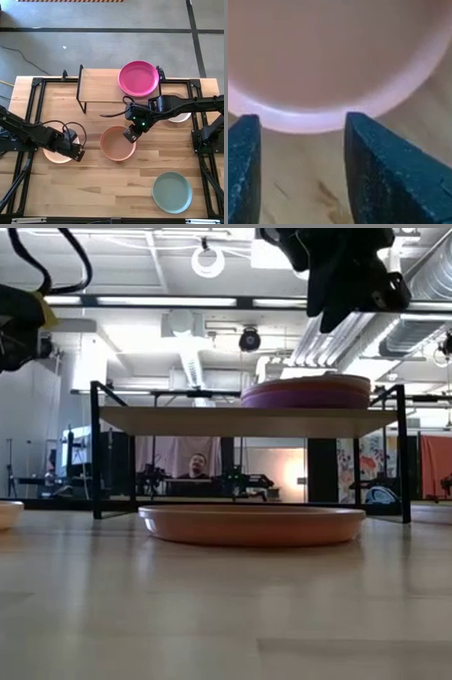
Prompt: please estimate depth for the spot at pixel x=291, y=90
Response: 303 mm

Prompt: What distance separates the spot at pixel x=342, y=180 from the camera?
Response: 313 mm

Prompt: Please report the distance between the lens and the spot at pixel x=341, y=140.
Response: 307 mm

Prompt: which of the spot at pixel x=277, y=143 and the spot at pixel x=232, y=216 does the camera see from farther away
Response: the spot at pixel x=277, y=143

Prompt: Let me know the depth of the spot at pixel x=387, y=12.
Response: 284 mm

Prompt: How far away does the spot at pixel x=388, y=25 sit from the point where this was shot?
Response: 286 mm

